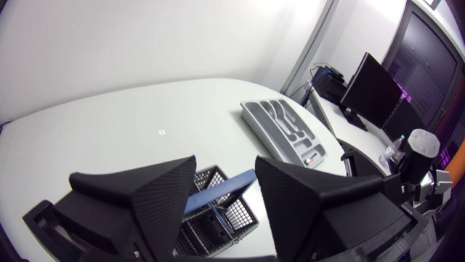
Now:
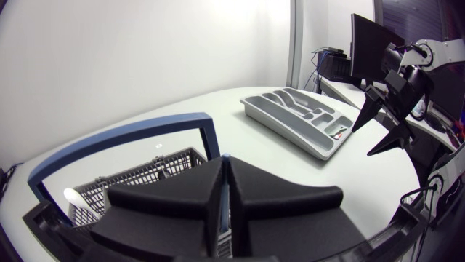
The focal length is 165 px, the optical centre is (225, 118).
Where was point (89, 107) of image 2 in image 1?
[91, 71]
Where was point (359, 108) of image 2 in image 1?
[336, 138]
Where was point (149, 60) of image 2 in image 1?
[164, 35]
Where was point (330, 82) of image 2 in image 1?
[320, 98]
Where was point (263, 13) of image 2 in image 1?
[285, 17]
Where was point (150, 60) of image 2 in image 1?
[165, 36]
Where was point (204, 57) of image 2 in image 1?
[217, 45]
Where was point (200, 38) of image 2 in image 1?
[220, 26]
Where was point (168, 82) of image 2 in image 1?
[176, 61]
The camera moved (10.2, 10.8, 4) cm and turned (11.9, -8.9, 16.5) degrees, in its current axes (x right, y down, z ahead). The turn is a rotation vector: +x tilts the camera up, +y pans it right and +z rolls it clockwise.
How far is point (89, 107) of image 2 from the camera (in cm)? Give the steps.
In image 1: (91, 71)
Lens distortion: too large to triangulate
Depth ≈ 48.6 cm
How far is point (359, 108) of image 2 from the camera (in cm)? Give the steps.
In image 1: (336, 138)
Lens distortion: too large to triangulate
Depth ≈ 64.9 cm
